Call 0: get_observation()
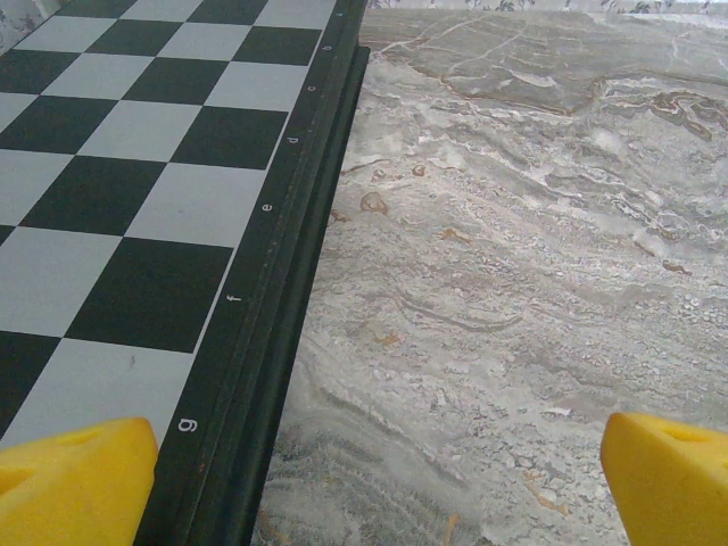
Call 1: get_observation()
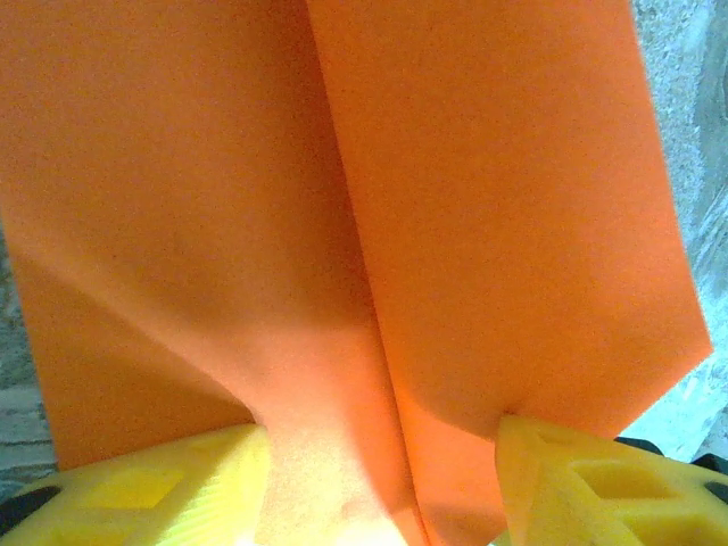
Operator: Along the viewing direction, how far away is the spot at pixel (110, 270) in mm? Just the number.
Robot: 61
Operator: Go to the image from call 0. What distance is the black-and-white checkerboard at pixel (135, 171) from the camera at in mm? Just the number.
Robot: 175
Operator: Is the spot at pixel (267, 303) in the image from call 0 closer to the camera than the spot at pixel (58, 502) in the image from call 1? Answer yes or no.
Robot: no
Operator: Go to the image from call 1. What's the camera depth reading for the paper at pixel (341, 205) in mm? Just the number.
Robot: 80
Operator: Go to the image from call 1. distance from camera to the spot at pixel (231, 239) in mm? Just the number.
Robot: 69
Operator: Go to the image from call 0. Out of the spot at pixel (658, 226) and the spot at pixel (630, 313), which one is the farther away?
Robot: spot at pixel (658, 226)
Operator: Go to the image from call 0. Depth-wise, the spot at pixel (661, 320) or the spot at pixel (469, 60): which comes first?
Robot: spot at pixel (661, 320)
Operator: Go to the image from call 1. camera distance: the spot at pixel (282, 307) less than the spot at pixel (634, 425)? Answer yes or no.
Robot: yes
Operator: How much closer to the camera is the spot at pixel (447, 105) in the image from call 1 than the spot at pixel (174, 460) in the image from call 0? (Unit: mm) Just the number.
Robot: 40
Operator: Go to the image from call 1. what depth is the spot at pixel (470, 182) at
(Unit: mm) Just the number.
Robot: 76
